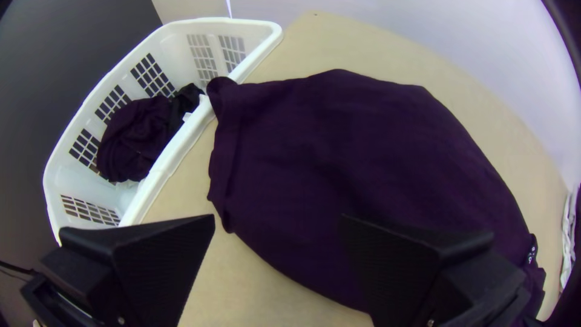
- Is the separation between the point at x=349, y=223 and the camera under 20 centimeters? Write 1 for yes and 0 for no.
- 1
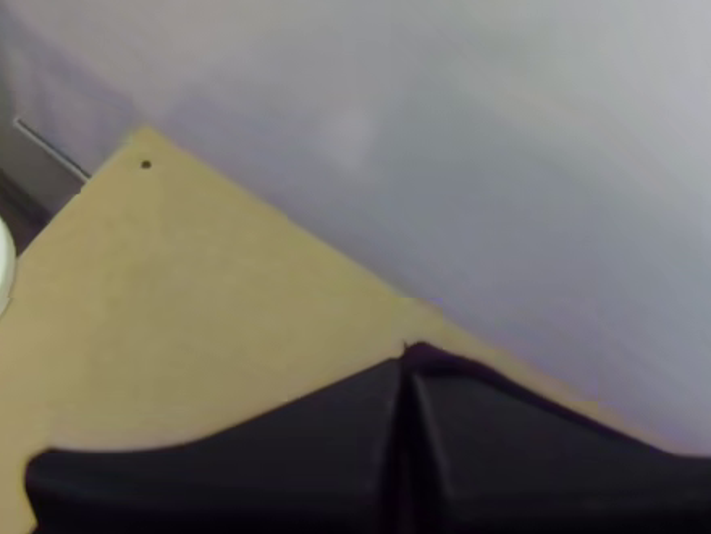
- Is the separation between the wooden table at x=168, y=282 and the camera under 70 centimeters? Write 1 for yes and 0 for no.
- 1
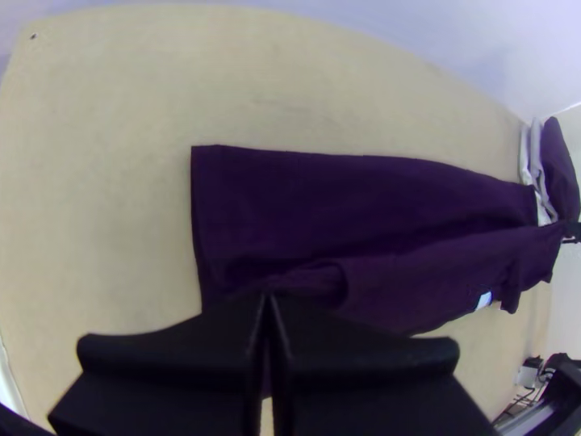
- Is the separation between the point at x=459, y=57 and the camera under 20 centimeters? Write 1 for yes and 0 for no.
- 0
